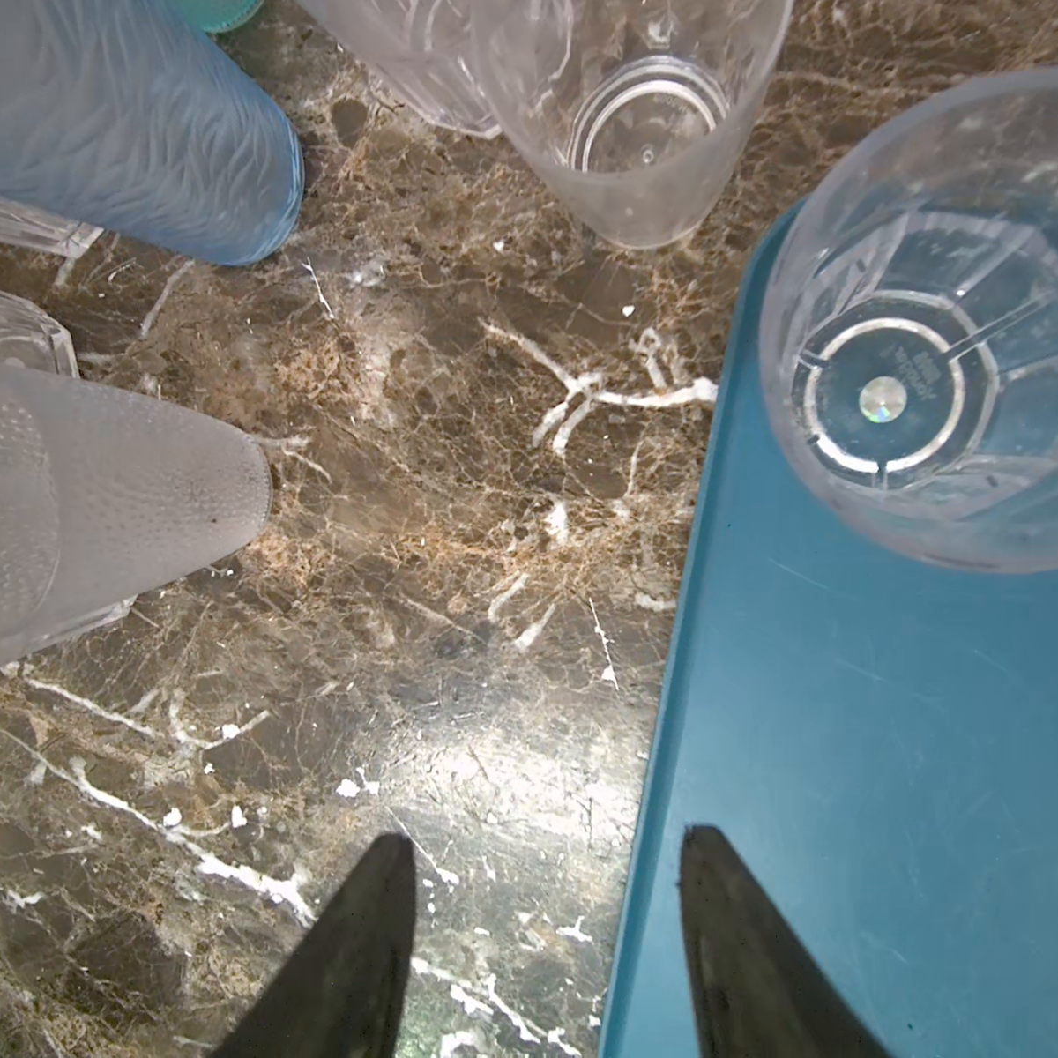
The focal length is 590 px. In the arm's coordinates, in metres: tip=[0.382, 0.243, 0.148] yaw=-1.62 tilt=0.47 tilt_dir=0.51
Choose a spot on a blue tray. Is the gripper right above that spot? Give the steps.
Blue tray: at (1052, 787)
Spot straight below the gripper: (641, 643)
Gap right in the picture ≈ 0.133 m
Gap up in the picture ≈ -0.034 m
Picture right, in the arm's axes = (cos(yaw), sin(yaw)) = (cos(-1.62), sin(-1.62)) = (-0.049, -0.999)
Picture up, in the arm's axes = (-sin(yaw), cos(yaw)) = (0.999, -0.049)
Move = gap right · picture right + gap up · picture up = 0.133 · (-0.049, -0.999) + (-0.034) · (0.999, -0.049) = (-0.040, -0.131) m
Goal = tip + move = (0.382, 0.243) + (-0.040, -0.131) = (0.342, 0.112) m
Distance to move = √((-0.040)² + (-0.131)²) = 0.137 m
Lined up (within 0.02 m)? 0.137 ≥ 0.02, so no
